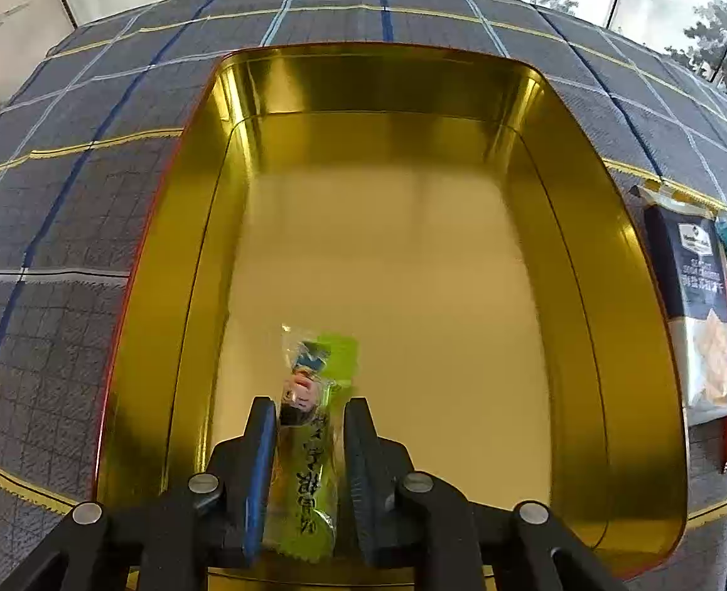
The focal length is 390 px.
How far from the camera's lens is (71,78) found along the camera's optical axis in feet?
0.859

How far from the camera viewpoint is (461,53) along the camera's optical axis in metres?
0.172

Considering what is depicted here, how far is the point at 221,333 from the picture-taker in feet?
0.475

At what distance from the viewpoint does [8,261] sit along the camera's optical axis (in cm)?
15.7

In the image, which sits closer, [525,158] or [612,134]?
[525,158]

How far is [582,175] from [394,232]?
0.307 ft

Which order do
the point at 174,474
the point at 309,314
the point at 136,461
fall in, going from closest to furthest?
the point at 136,461, the point at 174,474, the point at 309,314

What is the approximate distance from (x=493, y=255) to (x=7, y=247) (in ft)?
0.908

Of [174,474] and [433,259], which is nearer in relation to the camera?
[174,474]

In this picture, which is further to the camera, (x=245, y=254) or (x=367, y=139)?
(x=367, y=139)

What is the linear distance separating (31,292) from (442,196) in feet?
0.722

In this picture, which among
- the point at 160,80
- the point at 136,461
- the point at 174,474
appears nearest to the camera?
the point at 136,461

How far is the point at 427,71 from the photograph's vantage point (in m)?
0.184

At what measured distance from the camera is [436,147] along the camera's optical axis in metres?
0.200

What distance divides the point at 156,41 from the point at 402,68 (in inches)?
10.82

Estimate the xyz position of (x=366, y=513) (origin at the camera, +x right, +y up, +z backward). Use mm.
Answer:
(2, -46, -72)

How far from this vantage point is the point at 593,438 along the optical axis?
130 millimetres

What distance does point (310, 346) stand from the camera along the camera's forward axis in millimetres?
121

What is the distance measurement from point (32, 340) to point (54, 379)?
29 millimetres

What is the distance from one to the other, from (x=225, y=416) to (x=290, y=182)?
0.115m

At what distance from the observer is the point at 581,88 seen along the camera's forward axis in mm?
260

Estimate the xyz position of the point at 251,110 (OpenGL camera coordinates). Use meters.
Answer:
(-0.060, 0.106, -0.195)

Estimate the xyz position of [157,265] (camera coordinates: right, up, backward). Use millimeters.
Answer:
(-67, 10, -114)
